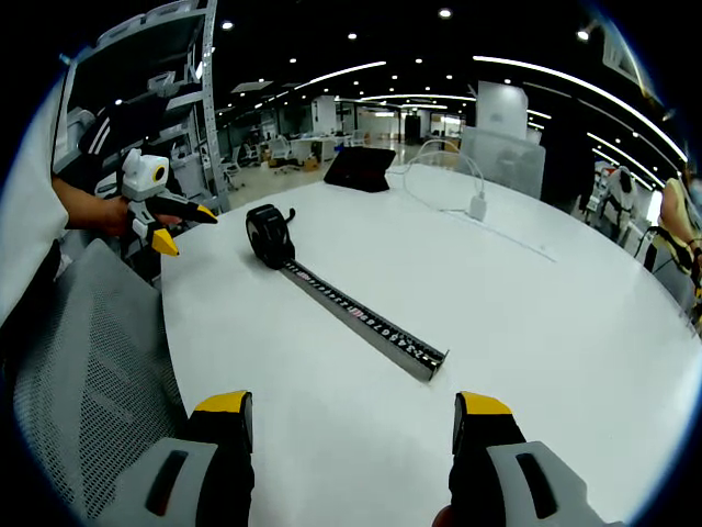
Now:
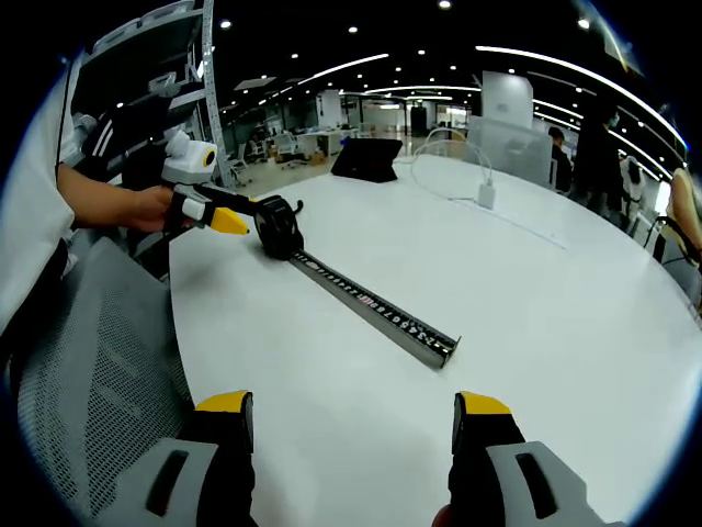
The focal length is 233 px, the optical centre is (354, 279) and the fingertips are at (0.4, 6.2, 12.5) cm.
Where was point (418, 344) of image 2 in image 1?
[407, 356]
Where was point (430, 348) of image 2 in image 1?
[419, 361]
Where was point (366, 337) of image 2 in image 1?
[356, 349]
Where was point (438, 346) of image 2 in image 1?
[427, 359]
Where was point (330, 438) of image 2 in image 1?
[323, 445]
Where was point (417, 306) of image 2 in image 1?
[405, 318]
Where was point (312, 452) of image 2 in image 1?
[305, 458]
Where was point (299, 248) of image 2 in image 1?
[291, 258]
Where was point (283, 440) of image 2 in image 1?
[277, 445]
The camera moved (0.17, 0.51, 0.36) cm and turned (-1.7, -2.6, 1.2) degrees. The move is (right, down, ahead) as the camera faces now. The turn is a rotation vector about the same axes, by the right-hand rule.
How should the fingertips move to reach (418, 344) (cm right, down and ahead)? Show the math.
Match in image 1: (407, 356)
Lens distortion: small
With the camera's turn undone = (407, 356) rotated by (1.7, 2.6, -1.2) degrees = (419, 348)
Shift in y = 348 - 344 = 4 px, too small to triangulate
Estimated depth ≈ 18.9 cm
Right of the camera ≈ 5.5 cm
Down from the camera ≈ 5.6 cm
From the fingertips = (right, down, depth) - fingertips = (5.5, 5.6, 18.9) - (0.4, 6.2, 12.5) = (5.1, -0.6, 6.4) cm
Would the fingertips close on that exact spot? no
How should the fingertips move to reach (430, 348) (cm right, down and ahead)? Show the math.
Match in image 1: (419, 361)
Lens distortion: small
With the camera's turn undone = (419, 361) rotated by (1.7, 2.6, -1.2) degrees = (431, 353)
Shift in y = 353 - 348 = 5 px, too small to triangulate
Estimated depth ≈ 18.4 cm
Right of the camera ≈ 6.4 cm
Down from the camera ≈ 5.9 cm
From the fingertips = (right, down, depth) - fingertips = (6.4, 5.9, 18.4) - (0.4, 6.2, 12.5) = (6.0, -0.3, 5.9) cm
Would the fingertips close on that exact spot? no
